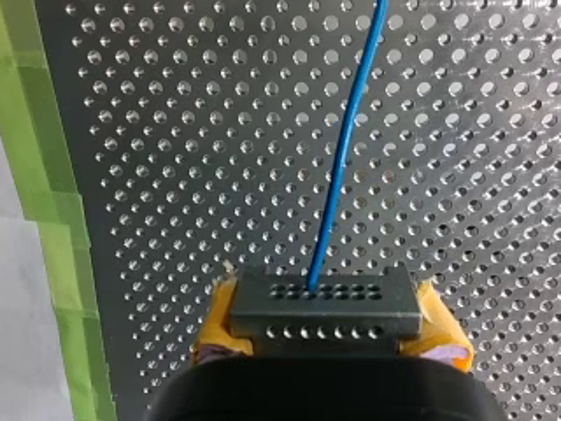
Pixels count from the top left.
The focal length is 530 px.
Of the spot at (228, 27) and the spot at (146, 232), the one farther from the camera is the spot at (146, 232).
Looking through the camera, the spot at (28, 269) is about 45 cm away.
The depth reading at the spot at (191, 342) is 45 cm.
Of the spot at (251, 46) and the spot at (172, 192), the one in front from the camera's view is the spot at (251, 46).
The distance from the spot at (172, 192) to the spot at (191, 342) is 14 cm.
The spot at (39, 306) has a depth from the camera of 47 cm.
